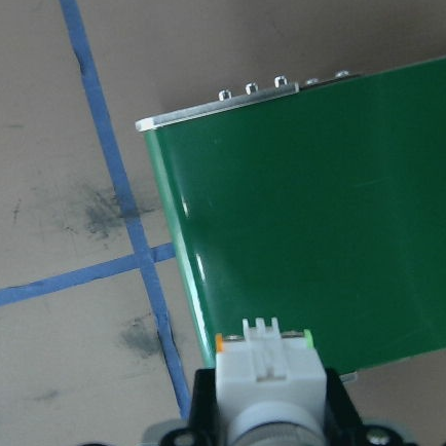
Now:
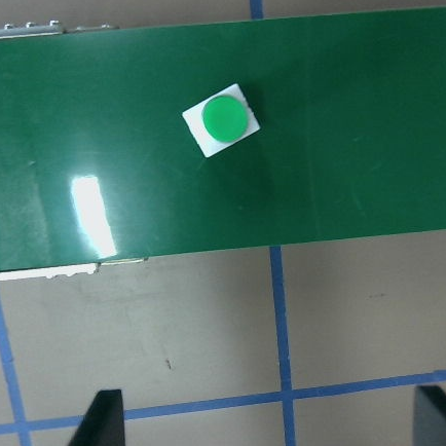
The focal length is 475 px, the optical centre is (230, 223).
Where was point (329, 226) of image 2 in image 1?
out of view
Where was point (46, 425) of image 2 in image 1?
out of view
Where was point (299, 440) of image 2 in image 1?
out of view
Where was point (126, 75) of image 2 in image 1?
[380, 132]
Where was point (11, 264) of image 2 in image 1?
hidden
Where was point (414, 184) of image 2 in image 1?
out of view
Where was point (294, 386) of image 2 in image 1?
out of view
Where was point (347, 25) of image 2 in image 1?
out of view
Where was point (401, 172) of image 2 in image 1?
out of view
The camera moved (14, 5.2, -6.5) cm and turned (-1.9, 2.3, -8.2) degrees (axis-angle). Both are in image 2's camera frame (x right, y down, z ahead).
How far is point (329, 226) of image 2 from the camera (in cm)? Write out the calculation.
In image 1: out of view, so can't triangulate
Estimated depth ≈ 33.3 cm
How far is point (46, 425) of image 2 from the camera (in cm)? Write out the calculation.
In image 1: out of view, so can't triangulate
Estimated depth ≈ 42.8 cm
